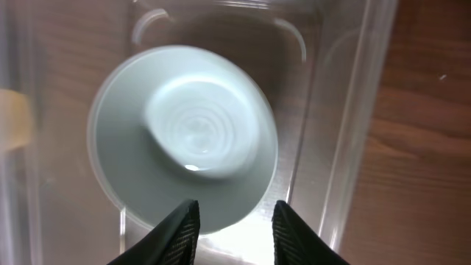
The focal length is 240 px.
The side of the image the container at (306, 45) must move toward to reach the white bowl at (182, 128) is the left.
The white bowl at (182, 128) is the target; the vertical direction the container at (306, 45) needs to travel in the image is down.
